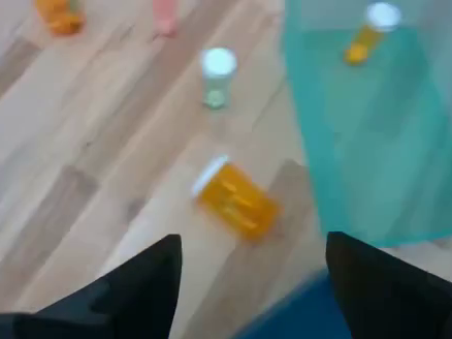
Are my fingertips within 10 centimetres of the white cap at pixel (217, 60)? Write 1 for yes and 0 for no.
0
